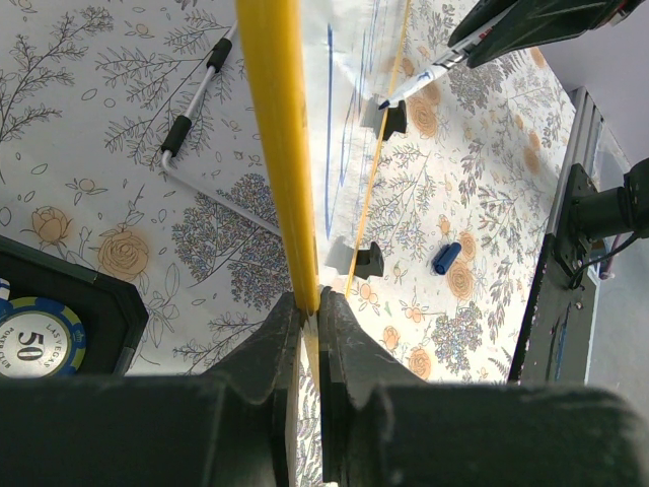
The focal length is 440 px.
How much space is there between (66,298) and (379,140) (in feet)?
0.928

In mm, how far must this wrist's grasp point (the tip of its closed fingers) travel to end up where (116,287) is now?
98

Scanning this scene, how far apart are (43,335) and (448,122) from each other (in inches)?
17.14

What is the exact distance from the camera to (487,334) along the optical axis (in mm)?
436

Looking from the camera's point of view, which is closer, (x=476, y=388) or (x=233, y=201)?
(x=476, y=388)

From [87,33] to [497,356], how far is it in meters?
0.437

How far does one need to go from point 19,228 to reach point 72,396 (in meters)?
0.229

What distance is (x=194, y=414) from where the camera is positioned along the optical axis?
3.3cm

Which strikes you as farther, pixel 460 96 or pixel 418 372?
pixel 460 96

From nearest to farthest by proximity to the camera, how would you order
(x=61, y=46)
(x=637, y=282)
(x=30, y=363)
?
(x=30, y=363)
(x=61, y=46)
(x=637, y=282)

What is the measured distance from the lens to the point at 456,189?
46.3cm

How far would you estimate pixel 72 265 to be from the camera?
0.182m

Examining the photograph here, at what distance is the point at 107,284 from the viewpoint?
18.9cm

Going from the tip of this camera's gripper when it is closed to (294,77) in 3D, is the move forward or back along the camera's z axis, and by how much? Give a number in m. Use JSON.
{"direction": "back", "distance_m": 0.094}

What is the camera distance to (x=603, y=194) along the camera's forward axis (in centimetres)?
58.5

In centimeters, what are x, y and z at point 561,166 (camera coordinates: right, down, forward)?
(35.3, -11.4, 64.8)

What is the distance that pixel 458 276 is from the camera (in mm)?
430

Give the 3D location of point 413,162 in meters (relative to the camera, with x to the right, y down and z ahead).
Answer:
(0.087, -0.079, 0.428)

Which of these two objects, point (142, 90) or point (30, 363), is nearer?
point (30, 363)

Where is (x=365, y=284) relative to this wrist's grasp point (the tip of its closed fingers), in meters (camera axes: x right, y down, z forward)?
(0.036, 0.013, 0.203)

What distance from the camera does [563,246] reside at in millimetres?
570

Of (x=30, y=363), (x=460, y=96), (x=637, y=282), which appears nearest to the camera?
(x=30, y=363)

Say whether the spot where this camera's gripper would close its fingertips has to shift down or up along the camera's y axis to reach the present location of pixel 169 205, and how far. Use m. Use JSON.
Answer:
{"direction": "up", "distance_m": 0.044}

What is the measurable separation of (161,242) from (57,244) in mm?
55

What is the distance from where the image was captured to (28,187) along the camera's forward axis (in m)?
0.225

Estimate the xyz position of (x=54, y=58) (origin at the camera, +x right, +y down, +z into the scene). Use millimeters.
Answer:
(-155, -106, 248)

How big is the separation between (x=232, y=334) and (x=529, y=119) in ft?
1.779
